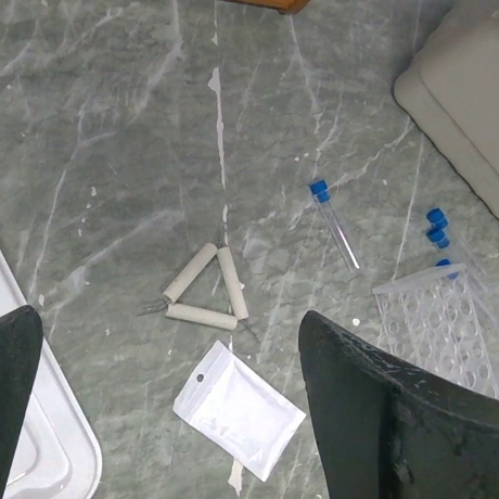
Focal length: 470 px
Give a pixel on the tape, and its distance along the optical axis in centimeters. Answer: Not in view.
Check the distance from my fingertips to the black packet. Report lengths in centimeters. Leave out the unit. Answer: Black packet not found.
